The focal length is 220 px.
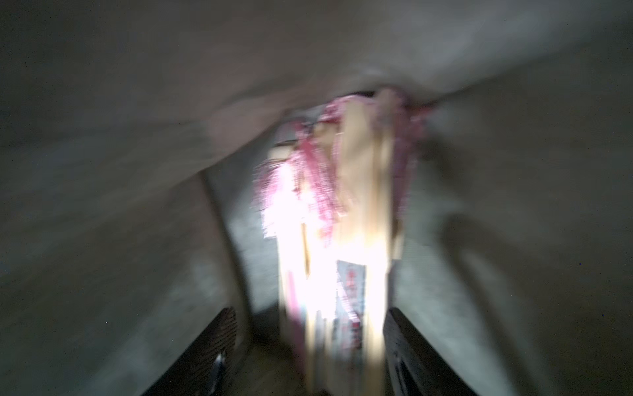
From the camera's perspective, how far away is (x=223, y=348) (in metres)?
0.082

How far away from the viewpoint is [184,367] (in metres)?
0.063

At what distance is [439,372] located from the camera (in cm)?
6.2

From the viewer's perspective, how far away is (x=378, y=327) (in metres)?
0.152

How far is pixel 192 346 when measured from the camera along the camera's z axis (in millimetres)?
71

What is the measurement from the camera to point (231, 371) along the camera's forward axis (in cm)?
21.1

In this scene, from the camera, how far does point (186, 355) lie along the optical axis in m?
0.067
